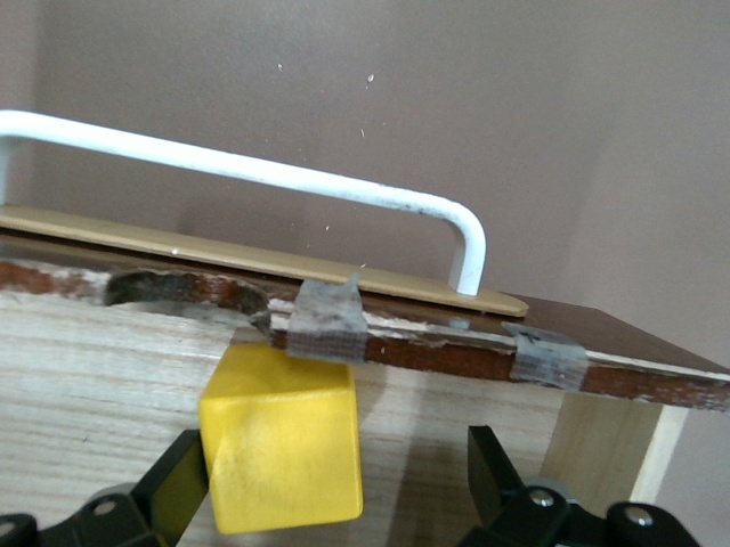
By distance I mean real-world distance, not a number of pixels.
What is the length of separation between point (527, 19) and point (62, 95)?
28.2 centimetres

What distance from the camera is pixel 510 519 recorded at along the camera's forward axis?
9.7 centimetres

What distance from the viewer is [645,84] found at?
0.939ft

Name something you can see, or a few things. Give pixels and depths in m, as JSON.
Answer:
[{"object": "small mustard-yellow block", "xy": [286, 440], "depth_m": 0.134}]

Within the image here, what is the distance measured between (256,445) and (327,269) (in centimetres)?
5.8

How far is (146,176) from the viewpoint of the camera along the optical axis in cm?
27.1

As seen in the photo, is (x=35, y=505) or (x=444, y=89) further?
(x=444, y=89)

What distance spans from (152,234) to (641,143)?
0.307m

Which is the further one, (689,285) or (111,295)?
(689,285)

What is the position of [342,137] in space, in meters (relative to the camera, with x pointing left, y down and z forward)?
(0.016, -0.087, 0.277)

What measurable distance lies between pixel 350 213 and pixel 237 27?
0.418 feet

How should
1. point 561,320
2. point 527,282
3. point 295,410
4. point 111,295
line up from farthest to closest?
point 527,282 > point 561,320 > point 295,410 > point 111,295

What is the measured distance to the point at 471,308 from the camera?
141mm

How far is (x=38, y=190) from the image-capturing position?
0.872 feet

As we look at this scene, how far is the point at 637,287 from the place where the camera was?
1.062ft

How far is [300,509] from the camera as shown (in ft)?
0.459

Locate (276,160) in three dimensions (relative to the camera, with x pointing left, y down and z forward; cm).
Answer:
(5.7, -7.2, 27.7)

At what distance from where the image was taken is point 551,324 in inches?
5.69
